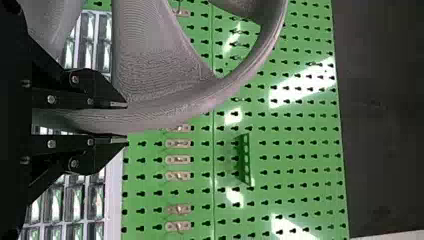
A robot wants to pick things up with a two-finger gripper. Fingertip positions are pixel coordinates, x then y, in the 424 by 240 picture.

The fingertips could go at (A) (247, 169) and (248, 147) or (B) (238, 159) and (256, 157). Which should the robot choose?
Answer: B

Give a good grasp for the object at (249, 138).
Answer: [[237, 156], [257, 160]]

